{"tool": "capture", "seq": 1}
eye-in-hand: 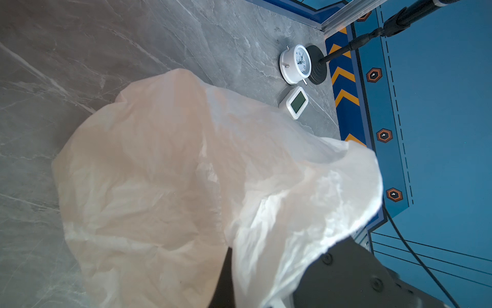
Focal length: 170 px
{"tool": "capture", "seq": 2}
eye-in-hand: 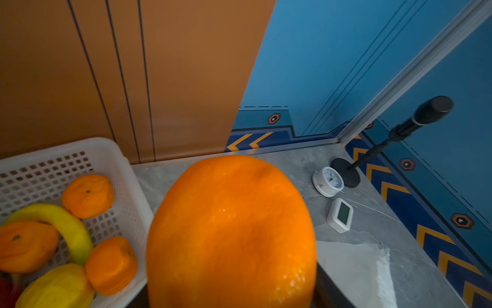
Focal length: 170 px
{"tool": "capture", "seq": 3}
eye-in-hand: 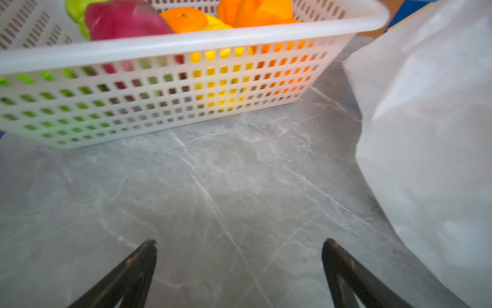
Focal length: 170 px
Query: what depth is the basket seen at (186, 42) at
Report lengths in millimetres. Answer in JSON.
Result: {"estimate_mm": 101}
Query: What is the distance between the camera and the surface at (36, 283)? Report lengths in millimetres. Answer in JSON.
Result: {"estimate_mm": 119}
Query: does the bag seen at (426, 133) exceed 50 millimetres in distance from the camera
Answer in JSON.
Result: {"estimate": true}
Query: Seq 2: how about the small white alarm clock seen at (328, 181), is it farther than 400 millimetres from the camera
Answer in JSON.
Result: {"estimate": true}
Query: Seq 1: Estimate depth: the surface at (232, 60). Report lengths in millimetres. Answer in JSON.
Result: {"estimate_mm": 381}
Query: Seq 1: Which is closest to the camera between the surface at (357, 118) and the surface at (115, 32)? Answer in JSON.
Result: {"estimate": "surface at (115, 32)"}
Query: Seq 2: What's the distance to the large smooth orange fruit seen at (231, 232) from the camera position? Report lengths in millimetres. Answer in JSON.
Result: {"estimate_mm": 63}
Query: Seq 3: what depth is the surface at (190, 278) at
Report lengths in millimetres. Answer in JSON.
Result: {"estimate_mm": 127}
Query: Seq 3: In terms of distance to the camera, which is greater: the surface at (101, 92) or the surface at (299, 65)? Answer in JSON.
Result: {"estimate": "surface at (299, 65)"}
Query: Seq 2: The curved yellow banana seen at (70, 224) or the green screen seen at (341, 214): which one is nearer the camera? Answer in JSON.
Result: {"estimate": "curved yellow banana"}
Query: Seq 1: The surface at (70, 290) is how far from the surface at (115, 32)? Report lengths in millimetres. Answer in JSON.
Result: {"estimate_mm": 333}
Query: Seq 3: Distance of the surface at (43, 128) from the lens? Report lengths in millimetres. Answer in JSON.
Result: {"estimate_mm": 136}
